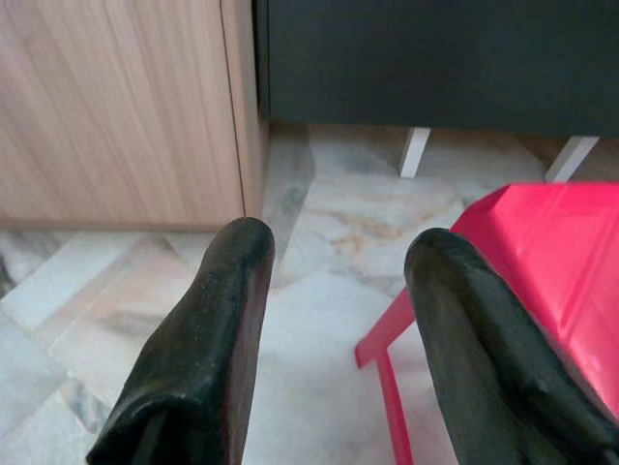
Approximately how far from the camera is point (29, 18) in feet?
1.524

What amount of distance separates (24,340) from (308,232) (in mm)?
557

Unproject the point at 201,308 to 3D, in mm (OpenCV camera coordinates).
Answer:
(-18, 12, 64)

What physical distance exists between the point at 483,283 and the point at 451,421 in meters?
0.030

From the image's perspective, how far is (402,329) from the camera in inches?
20.51

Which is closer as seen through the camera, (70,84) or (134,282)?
(70,84)

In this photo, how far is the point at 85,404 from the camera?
0.622m

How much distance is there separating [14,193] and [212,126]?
39.5cm

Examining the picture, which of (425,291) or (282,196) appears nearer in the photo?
(425,291)

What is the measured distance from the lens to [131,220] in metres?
0.749

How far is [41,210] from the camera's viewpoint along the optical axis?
723 mm

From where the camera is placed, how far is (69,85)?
1.744 feet

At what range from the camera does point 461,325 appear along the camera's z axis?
0.071 m

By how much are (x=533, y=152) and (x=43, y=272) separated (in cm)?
123.0

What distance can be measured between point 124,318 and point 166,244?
175 mm

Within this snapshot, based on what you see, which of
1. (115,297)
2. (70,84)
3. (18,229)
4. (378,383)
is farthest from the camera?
(18,229)

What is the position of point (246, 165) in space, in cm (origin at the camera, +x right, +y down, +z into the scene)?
(-11.2, -11.1, 64.8)

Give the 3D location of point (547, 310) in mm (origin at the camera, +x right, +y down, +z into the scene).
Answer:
(165, 55, 281)

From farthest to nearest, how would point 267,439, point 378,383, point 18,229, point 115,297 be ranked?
point 18,229 > point 115,297 > point 378,383 > point 267,439

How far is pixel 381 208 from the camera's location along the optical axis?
3.075ft

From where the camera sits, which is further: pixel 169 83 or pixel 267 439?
pixel 267 439

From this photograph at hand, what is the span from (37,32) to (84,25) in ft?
0.197

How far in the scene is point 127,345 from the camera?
0.688m
